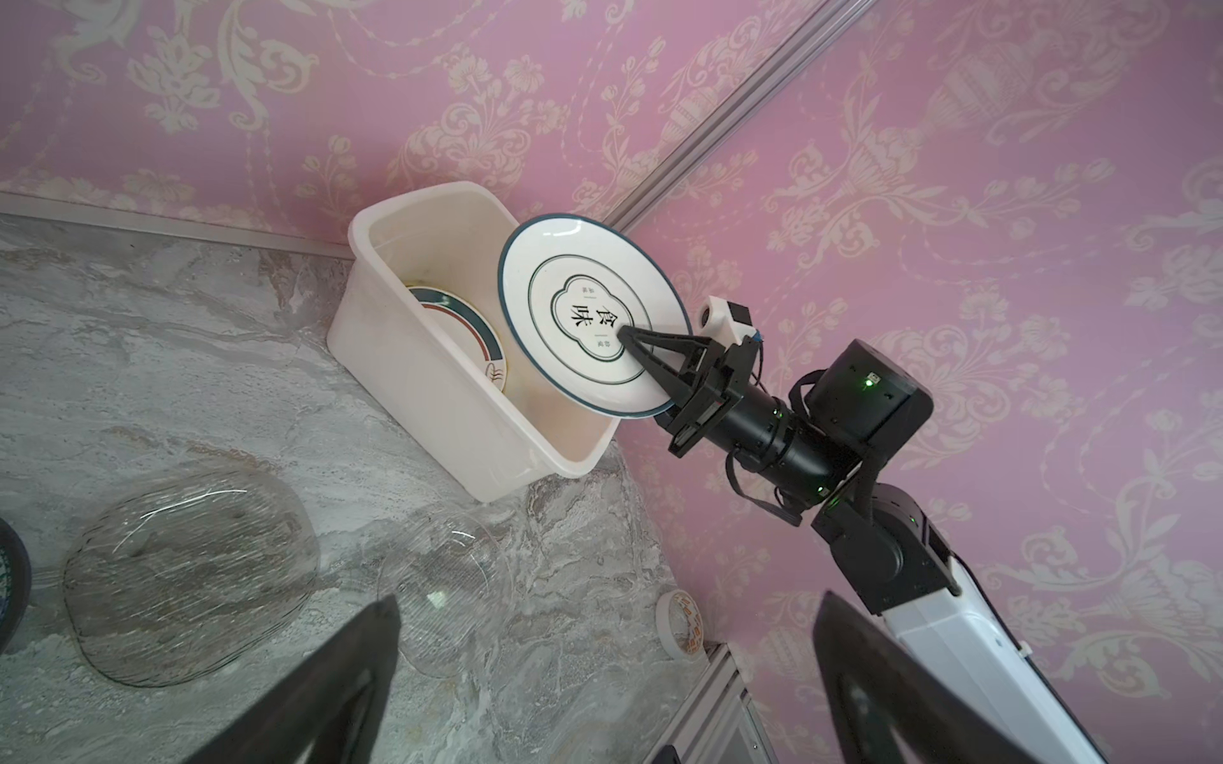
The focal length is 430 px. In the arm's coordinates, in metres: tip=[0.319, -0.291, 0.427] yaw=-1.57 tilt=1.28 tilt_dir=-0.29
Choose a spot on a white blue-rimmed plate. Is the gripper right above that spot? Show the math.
White blue-rimmed plate: pixel (579, 284)
Spot straight below the gripper: (219, 726)
Offset right in the picture ≈ 0.074 m
Offset up in the picture ≈ 0.268 m
Picture right, in the arm's axes = (cos(yaw), sin(yaw)) = (cos(-1.57), sin(-1.57)) = (0.001, -1.000)
Picture up, in the arm's axes = (-sin(yaw), cos(yaw)) = (1.000, 0.001)
Move = offset right × picture right + offset up × picture up = 0.074 × (0.001, -1.000) + 0.268 × (1.000, 0.001) = (0.268, -0.074) m
Goal = tip + move = (0.319, -0.291) + (0.268, -0.074) = (0.587, -0.365) m
Length of the move = √(0.268² + (-0.074)²) = 0.278 m
Lined up (within 0.02 m)? 0.278 ≥ 0.02, so no
